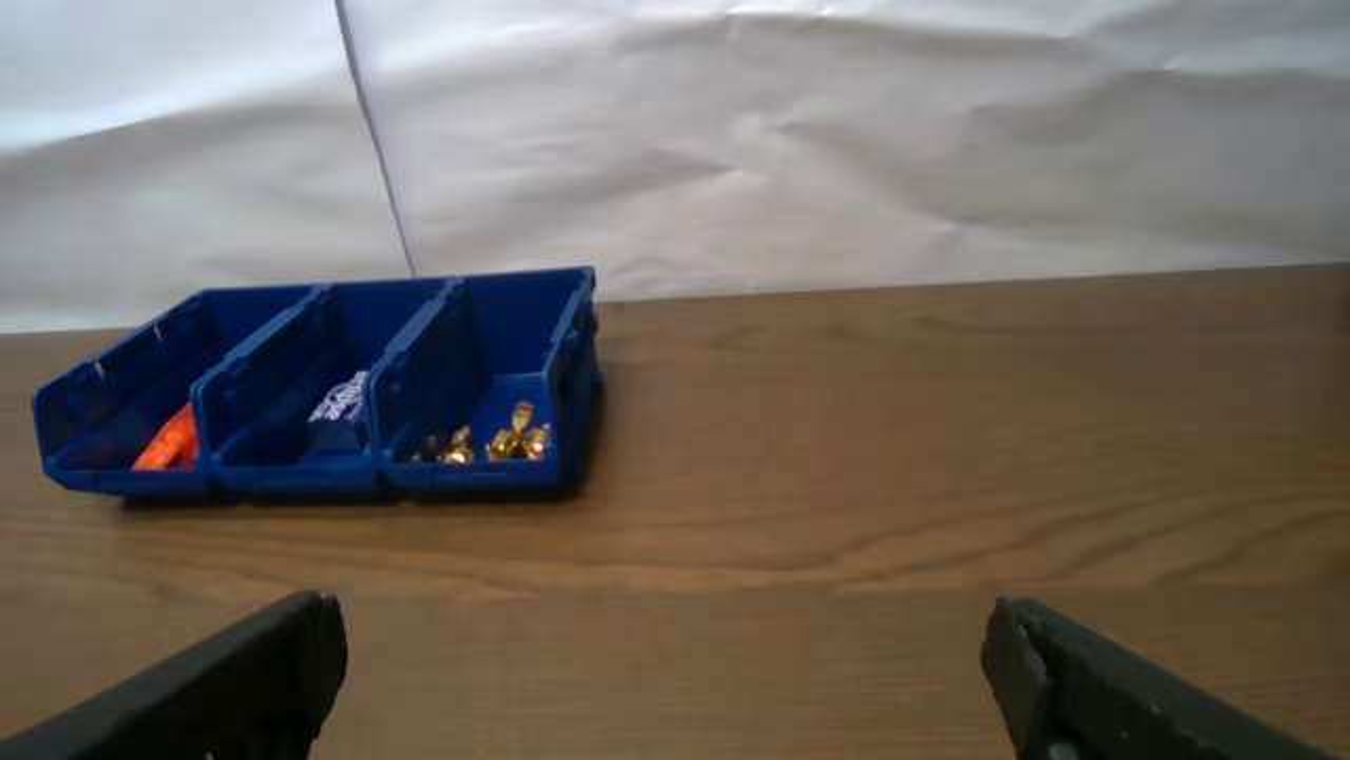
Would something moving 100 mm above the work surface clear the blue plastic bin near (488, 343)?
Yes
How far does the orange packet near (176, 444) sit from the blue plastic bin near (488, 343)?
196 mm
